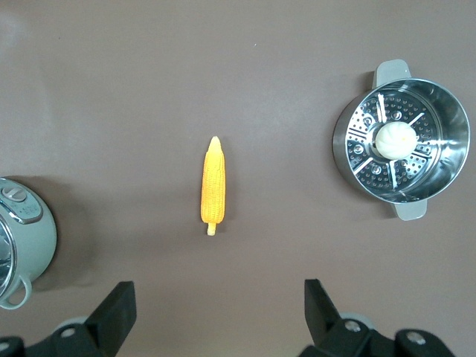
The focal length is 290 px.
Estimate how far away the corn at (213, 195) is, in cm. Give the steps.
True size ≈ 20.5 cm
Edges: (213, 137), (213, 235)
Apparent size = 235 - 137 = 98 px
Distance = focal length * true size / apparent size = 290 * 20.5 / 98 = 60.7 cm
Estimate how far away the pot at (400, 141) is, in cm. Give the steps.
True size ≈ 25.0 cm
Edges: (350, 103), (456, 176)
Apparent size = sqrt((456 - 350)^2 + (176 - 103)^2) = 129 px
Distance = focal length * true size / apparent size = 290 * 25.0 / 129 = 56.2 cm
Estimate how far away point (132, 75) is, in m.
0.599
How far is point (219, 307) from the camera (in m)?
0.661
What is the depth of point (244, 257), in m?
0.647
